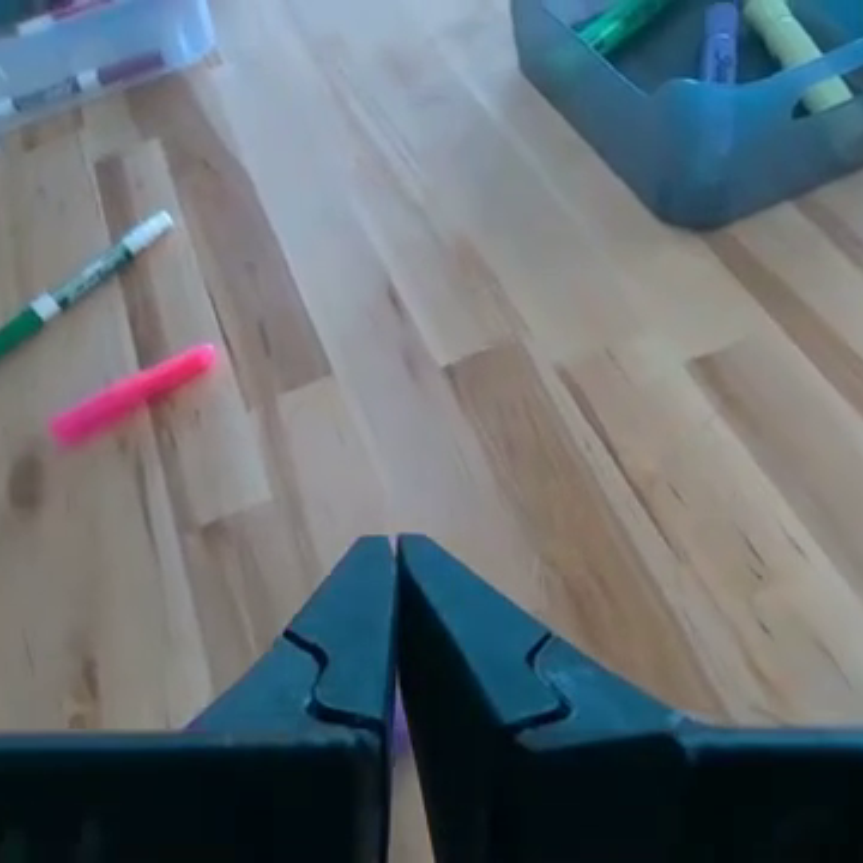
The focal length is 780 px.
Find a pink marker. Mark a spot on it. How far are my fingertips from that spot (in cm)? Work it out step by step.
Where the fingertips would meet: pixel (401, 568), depth: about 10.9 cm
Pink marker: pixel (154, 382), depth: about 37.0 cm
Forward = object depth - fingertip depth = 37.0 - 10.9 = 26.1 cm
Right of the fingertips: about -9.1 cm
Down from the fingertips: about -4.3 cm
Distance = sqrt(forward^2 + right^2 + down^2) = sqrt(26.1^2 + (-9.1)^2 + (-4.3)^2) = 28.0 cm
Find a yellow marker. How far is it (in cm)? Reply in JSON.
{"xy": [825, 94], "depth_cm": 30.1}
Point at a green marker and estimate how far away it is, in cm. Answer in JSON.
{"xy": [49, 303], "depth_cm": 41.5}
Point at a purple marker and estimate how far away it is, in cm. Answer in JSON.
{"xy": [720, 51], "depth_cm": 38.6}
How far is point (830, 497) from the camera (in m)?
0.280
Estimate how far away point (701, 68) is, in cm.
38.7
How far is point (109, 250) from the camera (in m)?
0.428
